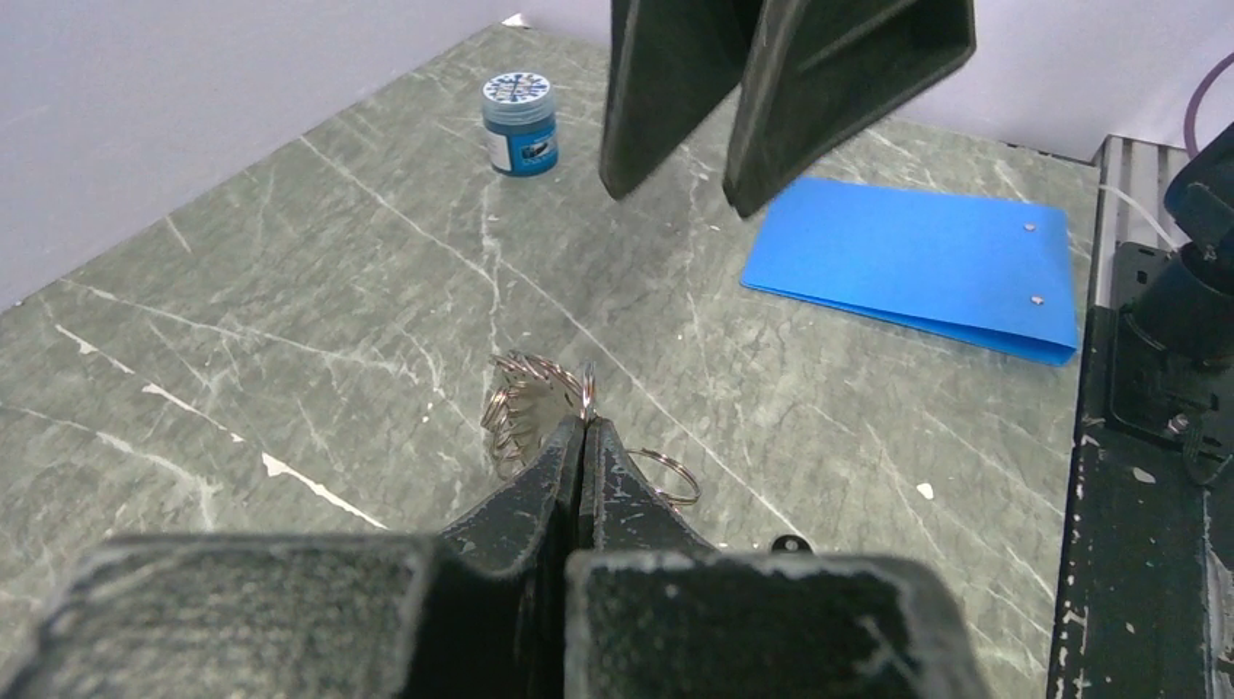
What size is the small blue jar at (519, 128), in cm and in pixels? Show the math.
Real size: about 8.7 cm
Edges: (517, 73), (522, 175)
Size in the image = sqrt((522 - 517)^2 + (175 - 73)^2) = 102 px
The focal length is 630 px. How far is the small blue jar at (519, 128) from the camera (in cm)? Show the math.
Depth = focal length * real size / size in the image = 630 * 8.7 / 102 = 53.7 cm
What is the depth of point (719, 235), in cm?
51.9
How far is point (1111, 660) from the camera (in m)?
0.301
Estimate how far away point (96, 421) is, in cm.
40.0
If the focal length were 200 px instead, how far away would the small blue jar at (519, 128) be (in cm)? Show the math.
Depth = focal length * real size / size in the image = 200 * 8.7 / 102 = 17.1 cm
